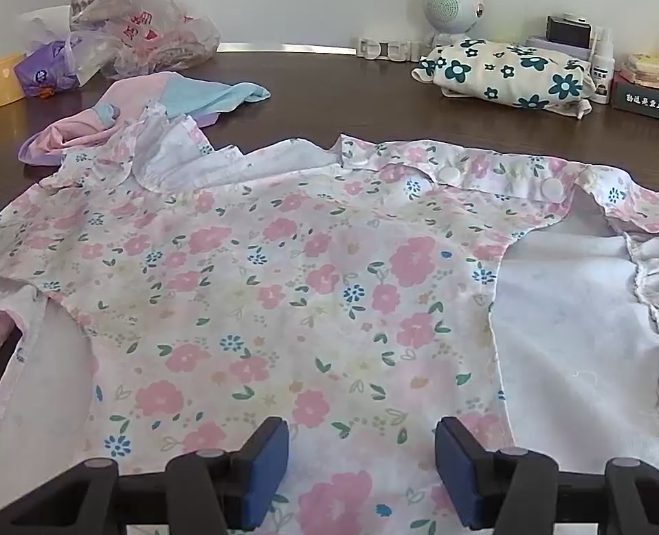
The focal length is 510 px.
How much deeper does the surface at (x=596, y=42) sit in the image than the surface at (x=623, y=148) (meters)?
0.115 m
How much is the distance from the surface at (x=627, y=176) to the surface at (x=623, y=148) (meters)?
0.165 m
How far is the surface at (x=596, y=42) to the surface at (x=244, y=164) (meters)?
0.473 m
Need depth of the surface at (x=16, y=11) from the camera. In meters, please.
1.101 m
